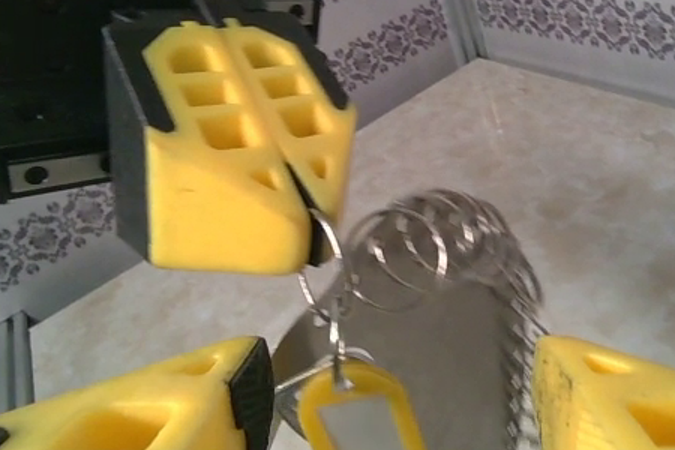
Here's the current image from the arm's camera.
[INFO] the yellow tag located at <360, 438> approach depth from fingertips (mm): 14
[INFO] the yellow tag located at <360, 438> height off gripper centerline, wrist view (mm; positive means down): 36
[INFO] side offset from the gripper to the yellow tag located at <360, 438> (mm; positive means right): -8
